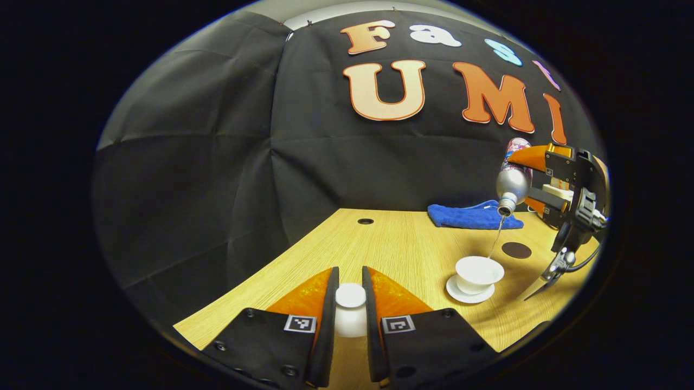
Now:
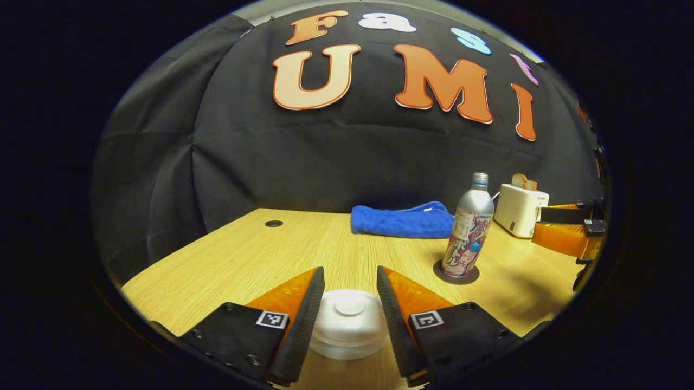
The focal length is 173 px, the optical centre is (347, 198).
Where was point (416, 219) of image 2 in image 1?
[481, 214]
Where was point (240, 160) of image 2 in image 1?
[324, 164]
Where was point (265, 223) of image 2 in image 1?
[358, 221]
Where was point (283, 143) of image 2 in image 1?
[369, 150]
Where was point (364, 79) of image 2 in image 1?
[433, 94]
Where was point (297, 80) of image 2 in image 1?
[374, 93]
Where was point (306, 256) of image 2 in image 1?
[412, 245]
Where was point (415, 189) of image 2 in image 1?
[478, 190]
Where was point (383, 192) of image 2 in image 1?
[453, 193]
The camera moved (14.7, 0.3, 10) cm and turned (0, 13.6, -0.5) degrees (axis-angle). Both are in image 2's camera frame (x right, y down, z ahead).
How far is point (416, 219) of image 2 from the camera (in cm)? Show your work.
In image 1: (481, 214)
Lens distortion: too large to triangulate
Estimated depth: about 45.5 cm
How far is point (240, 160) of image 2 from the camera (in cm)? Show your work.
In image 1: (324, 164)
Lens distortion: too large to triangulate
Estimated depth: about 54.0 cm
